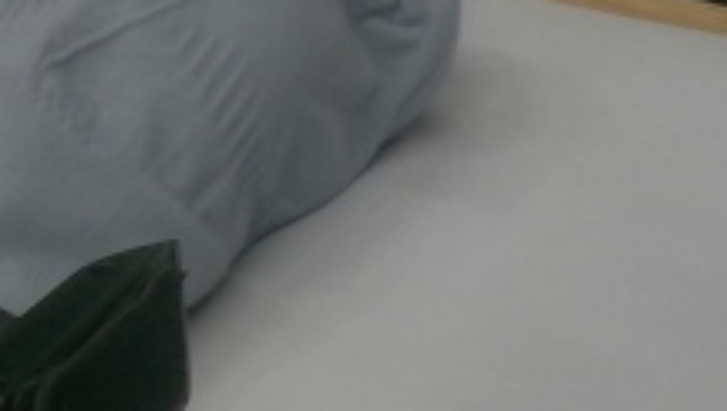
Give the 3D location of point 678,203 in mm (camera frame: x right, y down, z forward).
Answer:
(128, -1, 288)

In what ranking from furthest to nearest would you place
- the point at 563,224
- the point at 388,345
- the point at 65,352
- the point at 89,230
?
1. the point at 563,224
2. the point at 388,345
3. the point at 89,230
4. the point at 65,352

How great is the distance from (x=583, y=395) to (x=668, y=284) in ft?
0.204

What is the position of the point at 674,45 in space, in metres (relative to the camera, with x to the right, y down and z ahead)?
(0.176, -0.090, 0.404)

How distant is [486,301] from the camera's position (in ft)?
0.827

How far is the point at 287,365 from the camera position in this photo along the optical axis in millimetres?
236

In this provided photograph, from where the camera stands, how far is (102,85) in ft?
0.730

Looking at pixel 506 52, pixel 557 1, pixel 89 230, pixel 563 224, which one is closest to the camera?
pixel 89 230

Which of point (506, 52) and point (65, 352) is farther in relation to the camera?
point (506, 52)

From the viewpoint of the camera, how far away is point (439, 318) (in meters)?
0.248

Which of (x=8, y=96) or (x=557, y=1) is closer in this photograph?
(x=8, y=96)

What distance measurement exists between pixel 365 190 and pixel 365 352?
89mm

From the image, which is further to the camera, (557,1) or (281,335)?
(557,1)

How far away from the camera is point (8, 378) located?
63mm

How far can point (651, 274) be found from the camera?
10.12 inches

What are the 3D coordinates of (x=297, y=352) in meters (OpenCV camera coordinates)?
(-0.021, 0.048, 0.240)

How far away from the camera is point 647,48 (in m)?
0.403

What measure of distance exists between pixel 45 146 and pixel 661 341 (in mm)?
196

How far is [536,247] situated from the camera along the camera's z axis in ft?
0.896

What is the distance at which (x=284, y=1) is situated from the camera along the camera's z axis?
0.248 meters

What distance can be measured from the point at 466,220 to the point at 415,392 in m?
0.088

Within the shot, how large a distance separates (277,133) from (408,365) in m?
0.088

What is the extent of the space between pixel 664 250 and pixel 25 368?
9.73 inches
